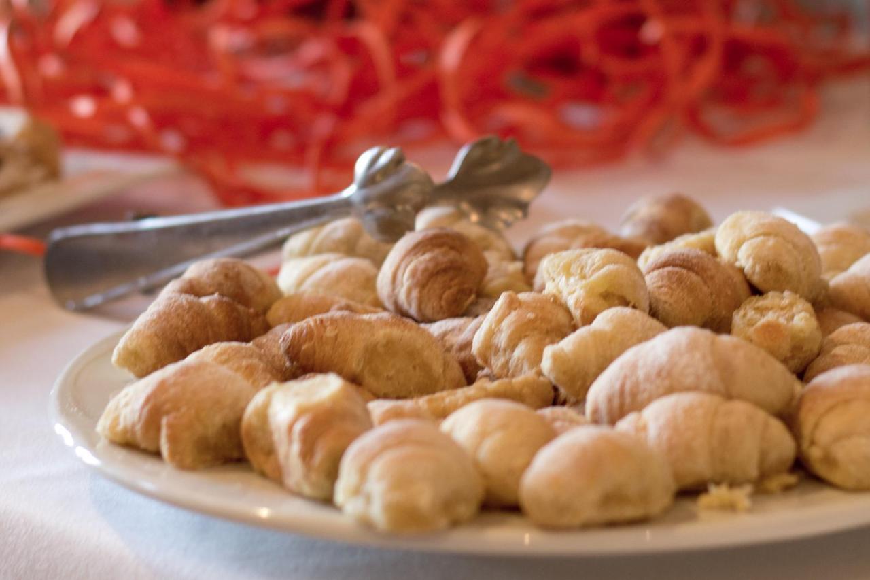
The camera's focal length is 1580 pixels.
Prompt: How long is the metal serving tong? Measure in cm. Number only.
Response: 22.2

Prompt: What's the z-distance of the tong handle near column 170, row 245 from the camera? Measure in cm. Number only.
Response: 69.0

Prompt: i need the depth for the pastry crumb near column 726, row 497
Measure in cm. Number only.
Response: 45.5

